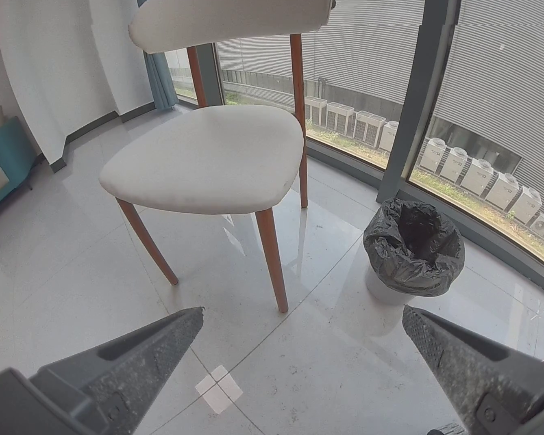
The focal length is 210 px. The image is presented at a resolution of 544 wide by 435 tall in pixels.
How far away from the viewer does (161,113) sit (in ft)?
5.78

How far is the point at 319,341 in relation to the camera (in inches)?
19.51

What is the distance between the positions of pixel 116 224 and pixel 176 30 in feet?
2.68

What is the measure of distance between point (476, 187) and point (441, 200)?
15.4 cm

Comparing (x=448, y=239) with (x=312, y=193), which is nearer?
(x=448, y=239)

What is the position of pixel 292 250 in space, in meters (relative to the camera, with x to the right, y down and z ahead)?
(0.068, 0.109, 0.692)

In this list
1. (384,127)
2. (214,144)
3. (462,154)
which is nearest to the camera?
(214,144)

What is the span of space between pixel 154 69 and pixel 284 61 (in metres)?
1.34

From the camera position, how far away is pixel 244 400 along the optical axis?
1.353ft

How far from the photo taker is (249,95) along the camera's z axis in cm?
122.9

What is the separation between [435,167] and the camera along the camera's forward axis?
0.67 meters

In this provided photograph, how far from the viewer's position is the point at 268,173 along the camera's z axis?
288 mm

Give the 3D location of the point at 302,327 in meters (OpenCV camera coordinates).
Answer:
(0.076, 0.296, 0.528)

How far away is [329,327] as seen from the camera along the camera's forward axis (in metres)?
0.52

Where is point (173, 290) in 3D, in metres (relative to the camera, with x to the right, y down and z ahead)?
(-0.313, 0.230, 0.628)

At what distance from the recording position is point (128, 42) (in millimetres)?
1342

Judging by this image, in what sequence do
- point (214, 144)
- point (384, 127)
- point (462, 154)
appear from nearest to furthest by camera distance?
point (214, 144) → point (462, 154) → point (384, 127)

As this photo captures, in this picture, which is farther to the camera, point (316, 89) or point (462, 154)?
point (316, 89)

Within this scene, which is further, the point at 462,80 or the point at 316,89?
the point at 316,89

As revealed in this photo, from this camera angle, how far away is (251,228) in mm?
769

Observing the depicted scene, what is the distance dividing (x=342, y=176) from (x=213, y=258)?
25.63 inches

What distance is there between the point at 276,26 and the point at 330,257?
638 millimetres

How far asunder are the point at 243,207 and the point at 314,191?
637 mm
